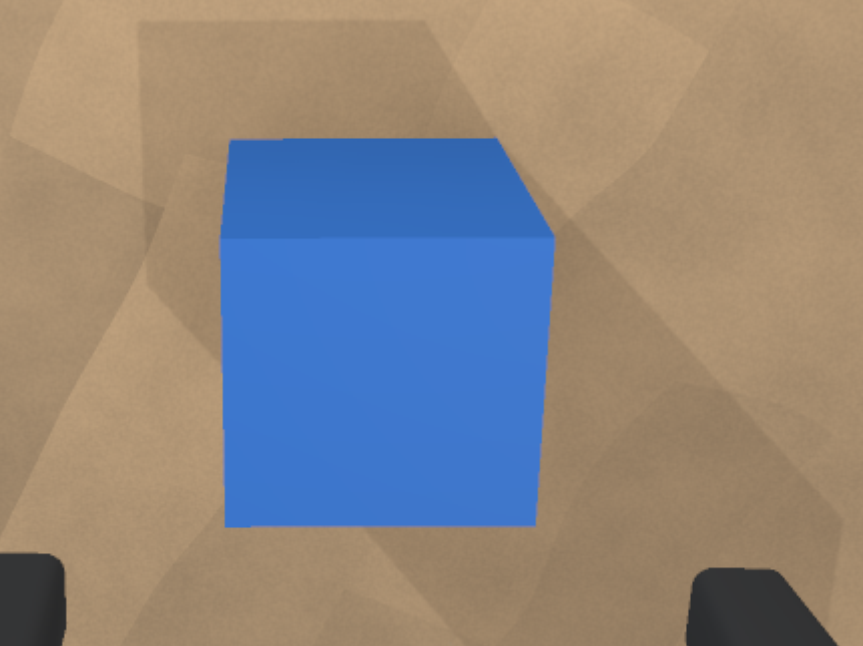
Fingertip proximity: the cube seen at x=382, y=334 or pixel x=17, y=392?
A) the cube seen at x=382, y=334
B) pixel x=17, y=392
=> A)
